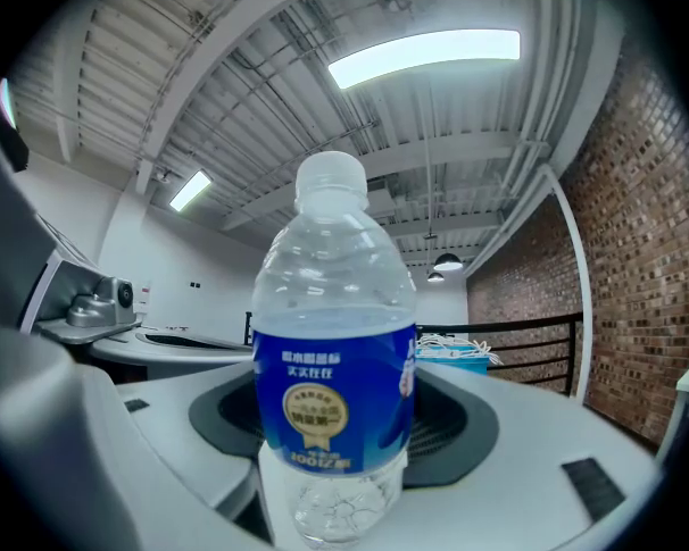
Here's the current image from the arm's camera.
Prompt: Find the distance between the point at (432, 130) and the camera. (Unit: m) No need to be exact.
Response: About 1.34 m

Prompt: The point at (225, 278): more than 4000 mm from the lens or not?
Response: No

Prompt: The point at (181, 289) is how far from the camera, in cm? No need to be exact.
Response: About 235 cm

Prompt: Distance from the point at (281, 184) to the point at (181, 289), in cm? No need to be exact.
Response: About 254 cm

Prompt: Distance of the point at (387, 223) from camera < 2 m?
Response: No

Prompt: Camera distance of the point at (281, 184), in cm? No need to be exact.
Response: About 227 cm

